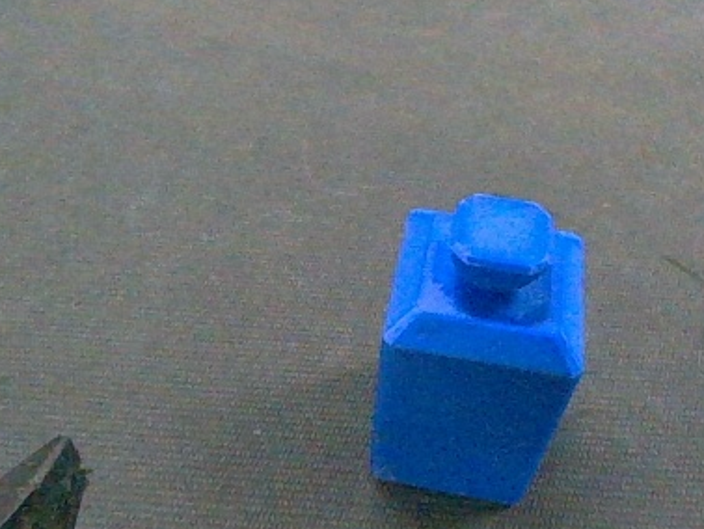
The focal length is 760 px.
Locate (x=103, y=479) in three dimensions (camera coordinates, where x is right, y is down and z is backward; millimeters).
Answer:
(-74, 64, -219)

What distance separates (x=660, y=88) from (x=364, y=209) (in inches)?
7.31

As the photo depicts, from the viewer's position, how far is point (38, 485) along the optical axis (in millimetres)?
86

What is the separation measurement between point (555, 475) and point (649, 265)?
0.108 metres

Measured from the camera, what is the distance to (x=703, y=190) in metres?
0.329

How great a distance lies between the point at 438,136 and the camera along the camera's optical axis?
349 millimetres

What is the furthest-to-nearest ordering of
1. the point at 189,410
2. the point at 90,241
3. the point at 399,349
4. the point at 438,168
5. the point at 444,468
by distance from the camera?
1. the point at 438,168
2. the point at 90,241
3. the point at 189,410
4. the point at 444,468
5. the point at 399,349

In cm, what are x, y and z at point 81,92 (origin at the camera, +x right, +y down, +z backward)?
(-13.0, -8.3, -36.4)

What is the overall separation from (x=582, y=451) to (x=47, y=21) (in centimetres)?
35.5

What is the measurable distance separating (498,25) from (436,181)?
0.154m

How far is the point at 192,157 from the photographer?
1.081 feet

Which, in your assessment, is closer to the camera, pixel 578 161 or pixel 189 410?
pixel 189 410

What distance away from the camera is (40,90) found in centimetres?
36.4

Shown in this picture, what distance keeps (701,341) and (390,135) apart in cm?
16.0

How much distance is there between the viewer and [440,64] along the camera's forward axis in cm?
39.7

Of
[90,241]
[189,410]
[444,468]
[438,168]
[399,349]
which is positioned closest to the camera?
[399,349]

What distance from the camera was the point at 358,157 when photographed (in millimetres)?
334

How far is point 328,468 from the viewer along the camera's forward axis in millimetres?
224

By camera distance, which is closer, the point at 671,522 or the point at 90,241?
the point at 671,522

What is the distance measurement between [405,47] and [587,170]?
0.129 m

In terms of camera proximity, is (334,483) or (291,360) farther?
(291,360)

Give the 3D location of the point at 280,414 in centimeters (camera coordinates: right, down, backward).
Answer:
(-2.3, 4.8, -23.7)

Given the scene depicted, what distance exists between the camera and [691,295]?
0.282m
